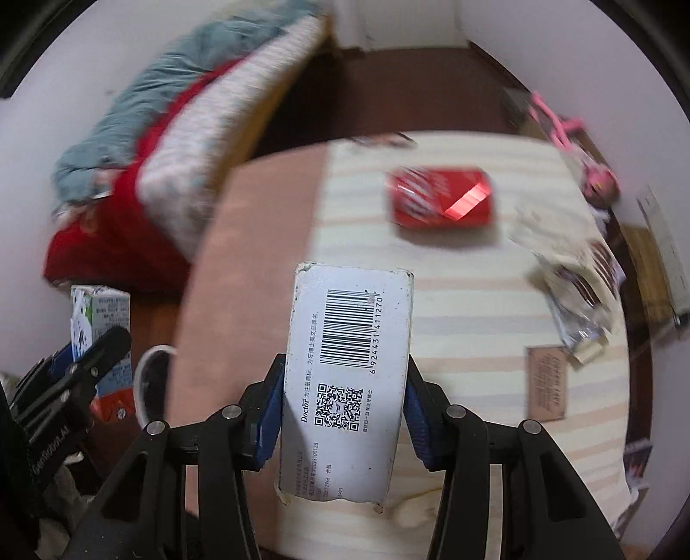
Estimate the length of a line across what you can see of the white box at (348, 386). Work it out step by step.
True span ≈ 5.0 cm
Opposite edges: (282, 378), (405, 393)
Span in the image = √((405 - 282)² + (393 - 378)²) = 124 px
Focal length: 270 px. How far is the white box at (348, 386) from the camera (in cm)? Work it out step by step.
Distance from the camera = focal length × true span / span in the image = 270 × 5.0 / 124 = 10.9 cm
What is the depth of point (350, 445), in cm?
9.5
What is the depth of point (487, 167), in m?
0.289
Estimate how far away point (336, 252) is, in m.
0.294
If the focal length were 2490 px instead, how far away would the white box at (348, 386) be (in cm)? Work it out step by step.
Distance from the camera = focal length × true span / span in the image = 2490 × 5.0 / 124 = 100.4 cm
